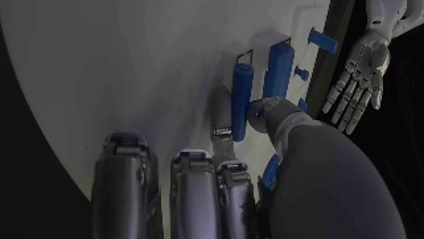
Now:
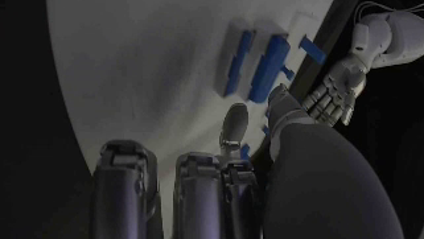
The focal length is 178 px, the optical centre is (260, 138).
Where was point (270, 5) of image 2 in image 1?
[263, 15]
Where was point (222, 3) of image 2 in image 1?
[207, 36]
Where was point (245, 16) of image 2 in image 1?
[238, 38]
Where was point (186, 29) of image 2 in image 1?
[175, 79]
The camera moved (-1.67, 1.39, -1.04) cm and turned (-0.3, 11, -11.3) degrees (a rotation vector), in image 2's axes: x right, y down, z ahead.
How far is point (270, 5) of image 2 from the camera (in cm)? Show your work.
Same point in image 1: (263, 15)
Lens distortion: too large to triangulate
Depth by eye ≈ 15.3 cm
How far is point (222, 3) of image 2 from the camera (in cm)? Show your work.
Same point in image 1: (207, 36)
Lens distortion: too large to triangulate
Depth by eye ≈ 10.8 cm
